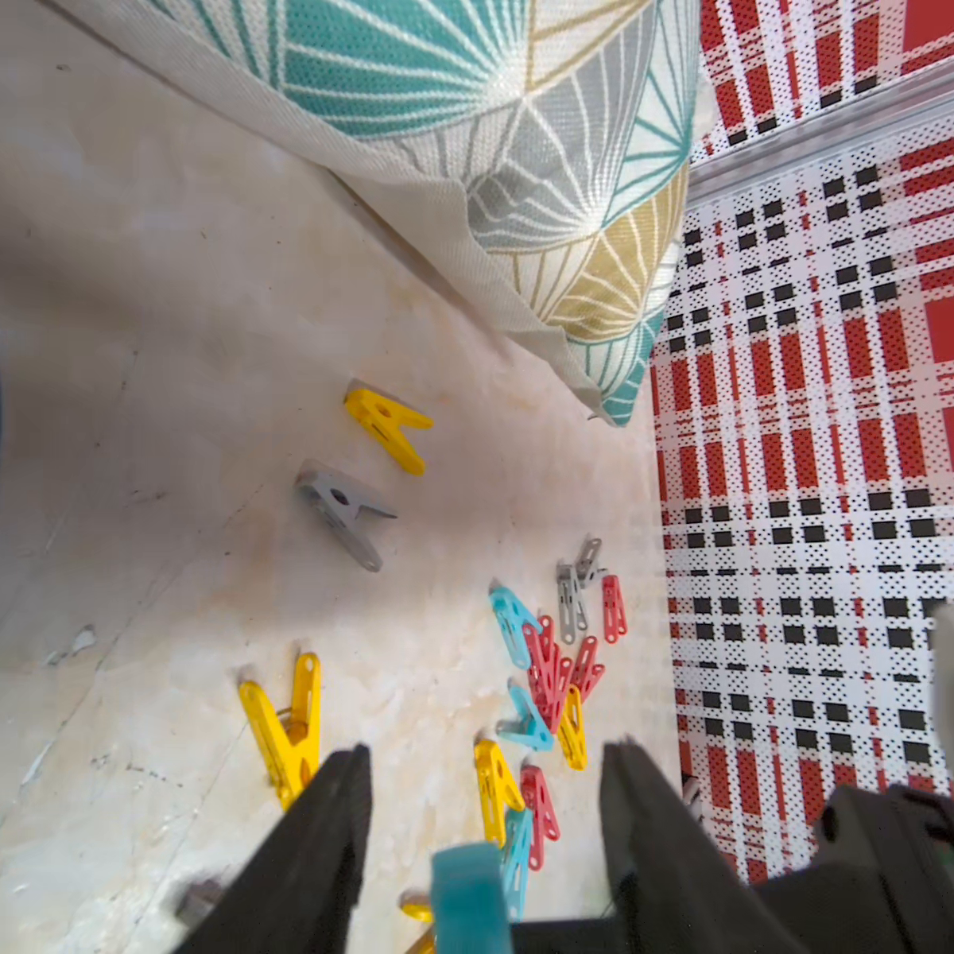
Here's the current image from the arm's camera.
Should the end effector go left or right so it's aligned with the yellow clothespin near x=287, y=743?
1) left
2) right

1

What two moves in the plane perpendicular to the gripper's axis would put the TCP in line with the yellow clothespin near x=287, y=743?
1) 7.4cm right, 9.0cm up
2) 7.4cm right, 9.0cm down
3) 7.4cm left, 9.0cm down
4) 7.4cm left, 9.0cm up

3

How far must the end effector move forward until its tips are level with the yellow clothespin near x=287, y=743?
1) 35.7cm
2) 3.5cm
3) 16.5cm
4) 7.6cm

4

